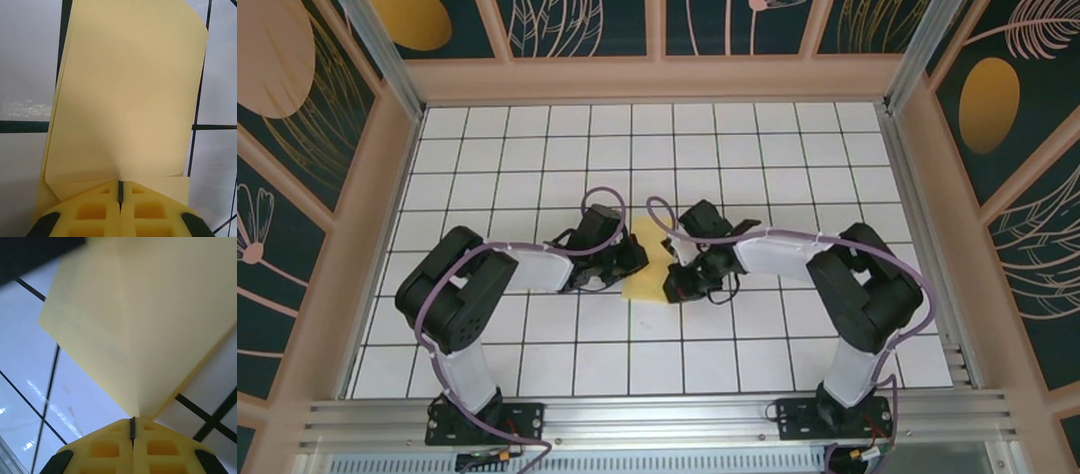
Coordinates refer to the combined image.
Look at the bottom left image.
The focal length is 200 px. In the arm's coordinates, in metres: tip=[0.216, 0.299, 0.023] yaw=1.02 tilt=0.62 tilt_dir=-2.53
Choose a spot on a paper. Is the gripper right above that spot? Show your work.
Paper: pixel (168, 311)
Where the gripper would land: (147, 416)
Gap right in the image ≈ 0.012 m
Gap up in the image ≈ 0.054 m
Image right, in the arm's axes = (cos(yaw), sin(yaw)) = (cos(1.02), sin(1.02)) = (0.523, 0.852)
Image up, in the arm's axes = (-sin(yaw), cos(yaw)) = (-0.852, 0.523)
Move = gap right * image right + gap up * image up = 0.012 * (0.523, 0.852) + 0.054 * (-0.852, 0.523) = (-0.040, 0.038) m
Target = tip + move = (0.216, 0.299) + (-0.040, 0.038) = (0.176, 0.337) m
Length of the move = sqrt((-0.040)^2 + 0.038^2) = 0.055 m
Lined up (within 0.02 m)? 0.055 >= 0.02, so no
